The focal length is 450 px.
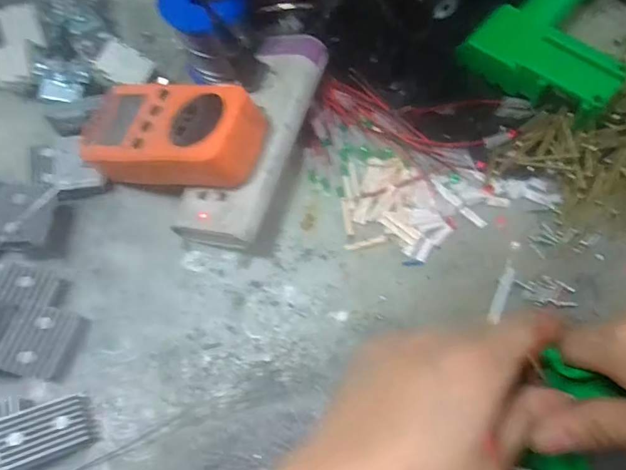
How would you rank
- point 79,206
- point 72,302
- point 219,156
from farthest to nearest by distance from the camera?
point 79,206
point 72,302
point 219,156

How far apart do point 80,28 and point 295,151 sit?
216 millimetres

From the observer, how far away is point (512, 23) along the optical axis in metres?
0.345

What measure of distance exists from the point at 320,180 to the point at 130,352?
0.593ft

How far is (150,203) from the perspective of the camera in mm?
356

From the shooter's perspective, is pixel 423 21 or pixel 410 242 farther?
pixel 423 21

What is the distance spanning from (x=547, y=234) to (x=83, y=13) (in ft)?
1.362

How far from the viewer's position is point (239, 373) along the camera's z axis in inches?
11.67

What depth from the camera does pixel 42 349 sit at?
0.303 m

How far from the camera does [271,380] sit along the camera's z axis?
29.1 cm

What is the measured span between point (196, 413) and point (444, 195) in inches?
8.94

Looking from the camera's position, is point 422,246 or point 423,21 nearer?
point 422,246

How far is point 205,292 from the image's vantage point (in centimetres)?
32.4

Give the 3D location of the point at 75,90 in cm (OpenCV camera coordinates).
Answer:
(-18.3, -11.1, 38.5)

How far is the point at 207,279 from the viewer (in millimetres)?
328

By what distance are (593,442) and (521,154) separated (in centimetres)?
22.4

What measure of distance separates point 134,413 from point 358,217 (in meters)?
0.200

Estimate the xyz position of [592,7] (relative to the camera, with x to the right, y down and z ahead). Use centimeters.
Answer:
(24.4, -19.6, 38.4)

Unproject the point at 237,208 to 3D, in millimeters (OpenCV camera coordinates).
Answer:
(-48, -16, 306)

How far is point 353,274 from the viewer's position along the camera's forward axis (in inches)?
12.44

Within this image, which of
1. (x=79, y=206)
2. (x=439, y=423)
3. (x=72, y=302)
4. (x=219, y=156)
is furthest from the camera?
(x=79, y=206)

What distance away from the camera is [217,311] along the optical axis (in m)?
0.317

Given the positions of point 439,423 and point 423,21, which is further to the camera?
point 423,21
